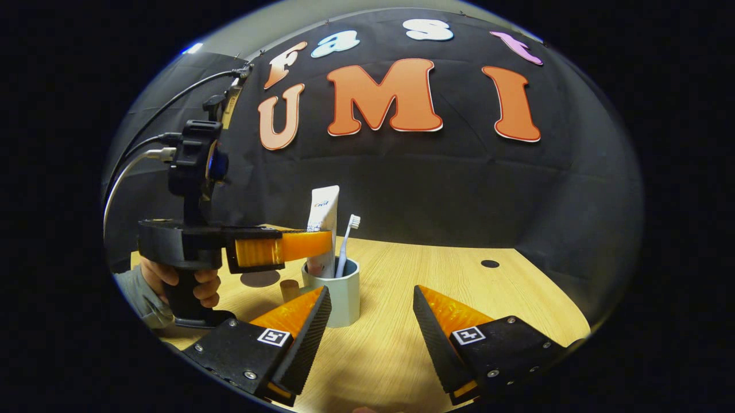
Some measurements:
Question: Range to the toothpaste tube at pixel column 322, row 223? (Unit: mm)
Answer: 213

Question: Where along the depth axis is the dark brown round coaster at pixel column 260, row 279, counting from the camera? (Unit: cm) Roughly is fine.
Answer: 32

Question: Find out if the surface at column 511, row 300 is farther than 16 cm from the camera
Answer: Yep

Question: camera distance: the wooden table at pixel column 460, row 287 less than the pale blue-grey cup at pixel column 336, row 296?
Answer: Nope

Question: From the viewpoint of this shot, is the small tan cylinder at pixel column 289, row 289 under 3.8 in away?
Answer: Nope

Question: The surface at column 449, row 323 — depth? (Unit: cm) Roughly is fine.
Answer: 8

